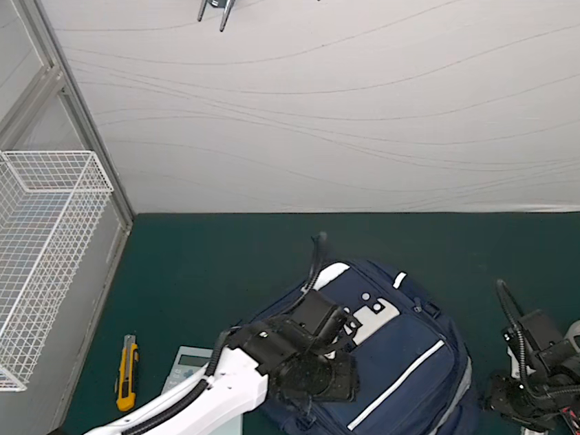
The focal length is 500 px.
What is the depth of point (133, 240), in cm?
120.8
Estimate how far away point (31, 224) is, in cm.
78.0
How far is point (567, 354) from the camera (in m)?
0.645
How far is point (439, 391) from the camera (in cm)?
86.0
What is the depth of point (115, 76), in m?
0.980
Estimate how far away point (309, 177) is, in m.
1.169
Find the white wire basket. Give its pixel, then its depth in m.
(21, 224), 0.780 m
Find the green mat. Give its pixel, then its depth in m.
(157, 254), 1.202 m
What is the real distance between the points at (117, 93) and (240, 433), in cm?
70.9
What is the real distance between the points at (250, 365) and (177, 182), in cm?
77.5
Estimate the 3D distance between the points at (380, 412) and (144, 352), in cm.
48.3
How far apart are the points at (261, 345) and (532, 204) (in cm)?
91.8
